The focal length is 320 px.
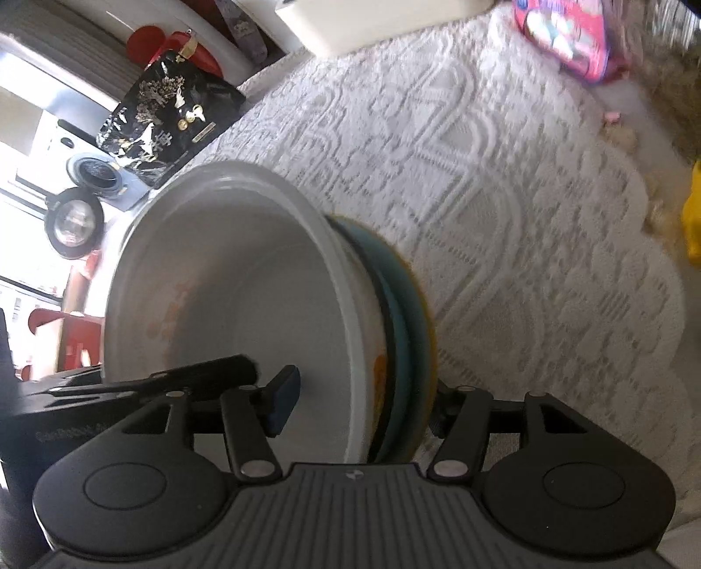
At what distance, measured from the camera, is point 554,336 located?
0.144 m

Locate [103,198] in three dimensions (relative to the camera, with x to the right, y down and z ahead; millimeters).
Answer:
(-1796, -689, 1749)

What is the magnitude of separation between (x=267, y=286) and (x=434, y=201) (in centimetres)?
12.2

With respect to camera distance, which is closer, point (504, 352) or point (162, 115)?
point (504, 352)

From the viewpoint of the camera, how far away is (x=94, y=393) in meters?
0.099

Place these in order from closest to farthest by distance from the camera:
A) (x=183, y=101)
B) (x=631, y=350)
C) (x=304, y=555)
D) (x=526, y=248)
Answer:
(x=304, y=555) < (x=631, y=350) < (x=526, y=248) < (x=183, y=101)

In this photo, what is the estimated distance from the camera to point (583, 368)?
0.428 ft

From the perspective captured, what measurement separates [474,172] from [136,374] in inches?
9.38

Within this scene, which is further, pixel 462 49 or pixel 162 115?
pixel 162 115

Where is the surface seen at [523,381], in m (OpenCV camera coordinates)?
(0.087, 0.044, 0.147)

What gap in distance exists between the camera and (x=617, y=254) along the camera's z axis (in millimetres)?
133

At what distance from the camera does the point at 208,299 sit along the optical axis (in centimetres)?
15.6

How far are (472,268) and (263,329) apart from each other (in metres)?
0.120

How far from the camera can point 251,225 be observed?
0.451 feet

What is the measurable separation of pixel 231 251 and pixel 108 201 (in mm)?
2454

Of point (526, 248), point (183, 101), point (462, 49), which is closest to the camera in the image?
point (526, 248)

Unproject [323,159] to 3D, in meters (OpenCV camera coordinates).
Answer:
(-0.028, -0.123, 0.277)

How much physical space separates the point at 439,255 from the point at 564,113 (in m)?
0.143

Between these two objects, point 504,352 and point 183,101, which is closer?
point 504,352

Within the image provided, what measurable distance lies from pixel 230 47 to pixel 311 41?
148.8 centimetres

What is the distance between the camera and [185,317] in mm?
160

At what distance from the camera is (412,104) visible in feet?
0.796

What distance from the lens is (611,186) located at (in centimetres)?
14.1
